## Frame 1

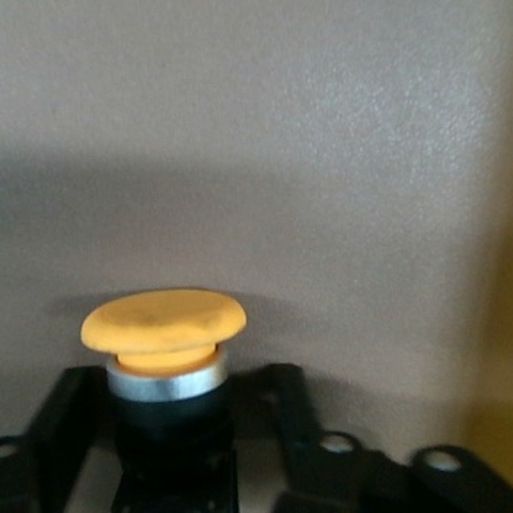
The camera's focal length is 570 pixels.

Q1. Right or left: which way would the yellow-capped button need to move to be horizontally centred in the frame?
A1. Right.

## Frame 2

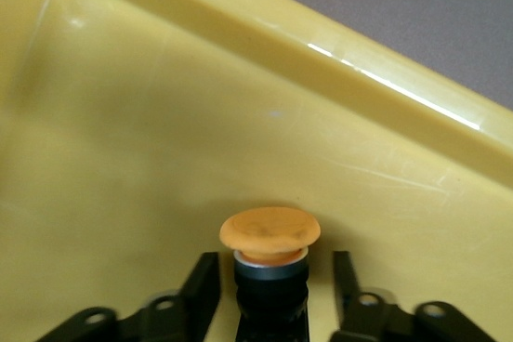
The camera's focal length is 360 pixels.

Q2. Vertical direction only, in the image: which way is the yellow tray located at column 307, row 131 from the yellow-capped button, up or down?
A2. Up.

